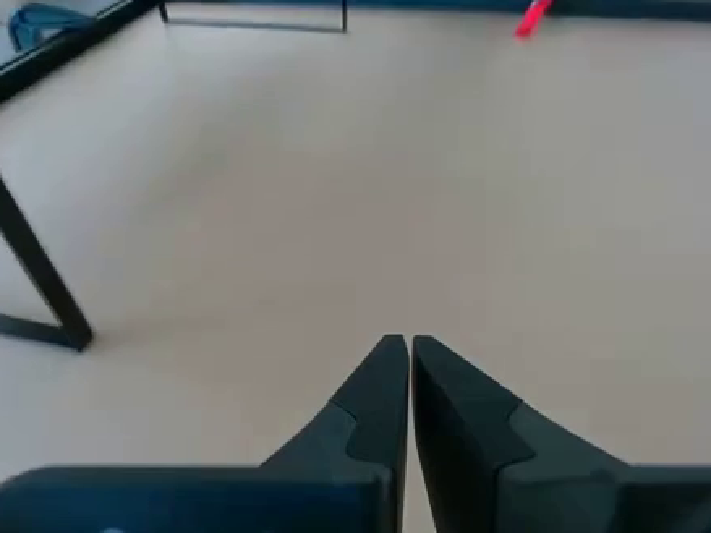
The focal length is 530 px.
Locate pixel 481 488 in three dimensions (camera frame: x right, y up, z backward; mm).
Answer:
(15, -26, -62)

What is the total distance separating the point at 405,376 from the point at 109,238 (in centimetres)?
25.6

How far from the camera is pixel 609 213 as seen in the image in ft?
0.947

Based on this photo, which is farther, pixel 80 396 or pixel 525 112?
pixel 525 112

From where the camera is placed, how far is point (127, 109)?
1.338ft

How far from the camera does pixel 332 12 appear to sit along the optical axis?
54.4 cm

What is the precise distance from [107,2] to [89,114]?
8.64 inches

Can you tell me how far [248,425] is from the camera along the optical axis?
8.07 inches

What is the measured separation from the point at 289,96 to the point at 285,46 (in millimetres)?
104

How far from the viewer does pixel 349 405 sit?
7.2cm

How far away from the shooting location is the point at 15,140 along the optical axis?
1.246ft

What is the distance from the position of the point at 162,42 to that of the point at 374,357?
0.513m

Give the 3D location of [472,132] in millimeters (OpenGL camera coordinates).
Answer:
(80, 92, -359)

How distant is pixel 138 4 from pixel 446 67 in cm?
35.4

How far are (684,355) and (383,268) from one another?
0.138m

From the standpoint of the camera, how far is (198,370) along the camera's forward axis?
8.85 inches

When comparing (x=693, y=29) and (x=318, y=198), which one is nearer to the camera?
(x=318, y=198)

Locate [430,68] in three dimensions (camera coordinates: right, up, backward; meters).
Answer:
(0.062, 0.164, -0.434)

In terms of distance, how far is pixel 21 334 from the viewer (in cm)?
24.3

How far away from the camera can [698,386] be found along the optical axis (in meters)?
0.207

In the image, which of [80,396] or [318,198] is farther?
[318,198]

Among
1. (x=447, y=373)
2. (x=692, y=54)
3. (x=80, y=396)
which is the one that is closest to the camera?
(x=447, y=373)

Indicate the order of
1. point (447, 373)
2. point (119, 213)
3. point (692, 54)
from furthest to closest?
1. point (692, 54)
2. point (119, 213)
3. point (447, 373)
